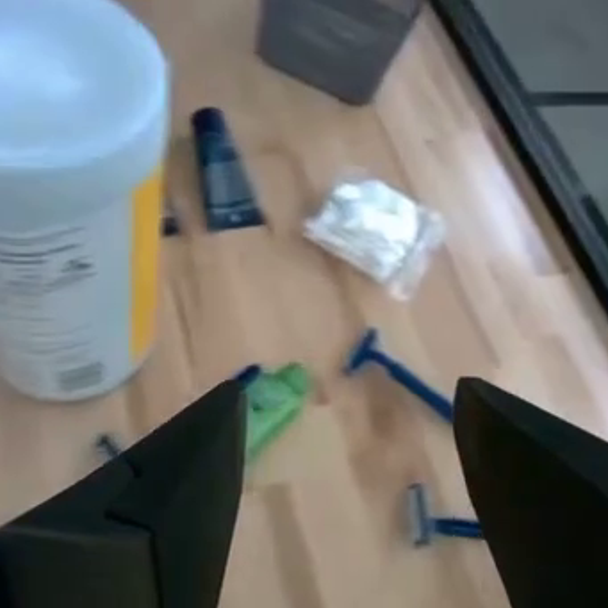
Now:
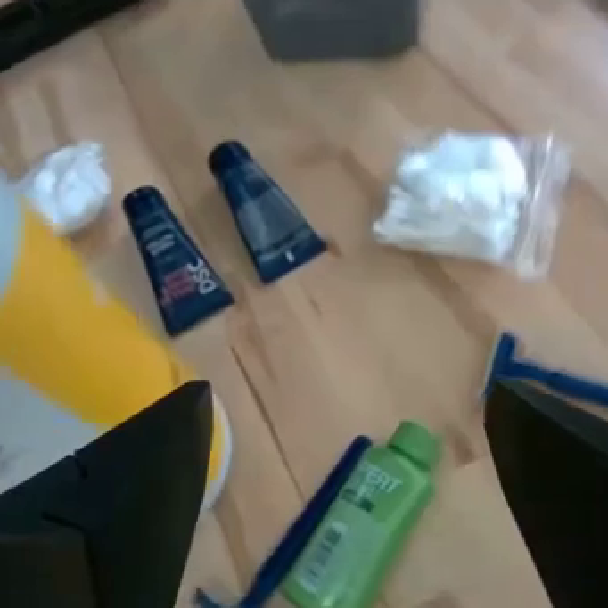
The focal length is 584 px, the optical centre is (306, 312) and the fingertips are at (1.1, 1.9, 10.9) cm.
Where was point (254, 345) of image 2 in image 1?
[188, 272]
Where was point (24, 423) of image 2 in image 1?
[112, 255]
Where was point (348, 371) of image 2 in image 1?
[256, 317]
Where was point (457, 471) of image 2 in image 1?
[315, 407]
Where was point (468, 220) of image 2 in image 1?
[372, 246]
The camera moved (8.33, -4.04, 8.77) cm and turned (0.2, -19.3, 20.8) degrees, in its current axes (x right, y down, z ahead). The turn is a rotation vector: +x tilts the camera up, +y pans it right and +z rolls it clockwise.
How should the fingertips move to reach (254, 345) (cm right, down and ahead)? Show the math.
Match in image 1: (188, 272)
Lens distortion: small
Corrected for the turn = (188, 272) rotated by (-0.2, 19.3, -20.8) degrees = (376, 283)
Shift in x = 376 - 254 = 122 px
Pixels from centre = 376 - 306 = 70 px
Depth = (focal length * move right - pixels from centre * move ahead) / shift = (584 * 8.33 - 70 * 8.77) / 122 = (4864.72 - 613.9) / 122 = 4250.82 / 122 = 34.8 cm
Right of the camera = (x - centre x) * depth / focal length = (254 - 306) * 34.8 / 584 = -3.1 cm
Down from the camera = (y - centre y) * depth / focal length = (345 - 312) * 34.8 / 584 = 2.0 cm
From the fingertips = (right, down, depth) - fingertips = (-3.1, 2.0, 34.8) - (1.1, 1.9, 10.9) = (-4.2, 0.1, 23.9) cm
Between the fingers? no
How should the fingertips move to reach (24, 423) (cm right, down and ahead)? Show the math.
Match in image 1: (112, 255)
Lens distortion: small
Corrected for the turn = (112, 255) rotated by (-0.2, 19.3, -20.8) degrees = (305, 294)
Shift in x = 305 - 24 = 281 px
Pixels from centre = 305 - 306 = -1 px
Depth = (focal length * move right - pixels from centre * move ahead) / shift = (584 * 8.33 - (-1) * 8.77) / 281 = (4864.72 - (-8.77)) / 281 = 4873.49 / 281 = 17.3 cm
Right of the camera = (x - centre x) * depth / focal length = (24 - 306) * 17.3 / 584 = -8.4 cm
Down from the camera = (y - centre y) * depth / focal length = (423 - 312) * 17.3 / 584 = 3.3 cm
From the fingertips = (right, down, depth) - fingertips = (-8.4, 3.3, 17.3) - (1.1, 1.9, 10.9) = (-9.5, 1.4, 6.4) cm
Between the fingers? no
